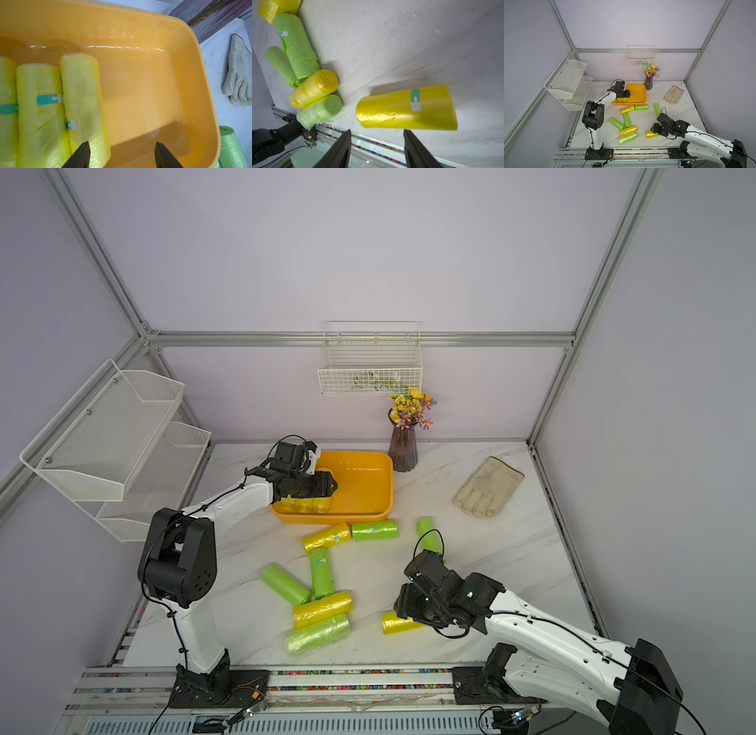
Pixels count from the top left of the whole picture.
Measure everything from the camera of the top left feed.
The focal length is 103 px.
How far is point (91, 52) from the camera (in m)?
0.186
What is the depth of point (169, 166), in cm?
6.9
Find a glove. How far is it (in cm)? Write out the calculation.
Position in the image: (239, 76)
Edges: (234, 33), (239, 104)
Span in the image = √((239 − 234)² + (104 − 33)²) = 71 px
Real span ≈ 25.0 cm
Depth = focal length × real span ÷ span in the image = 103 × 25.0 ÷ 71 = 36.3 cm
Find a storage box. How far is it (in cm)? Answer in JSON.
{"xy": [148, 40], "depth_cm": 21.3}
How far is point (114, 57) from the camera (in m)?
0.201
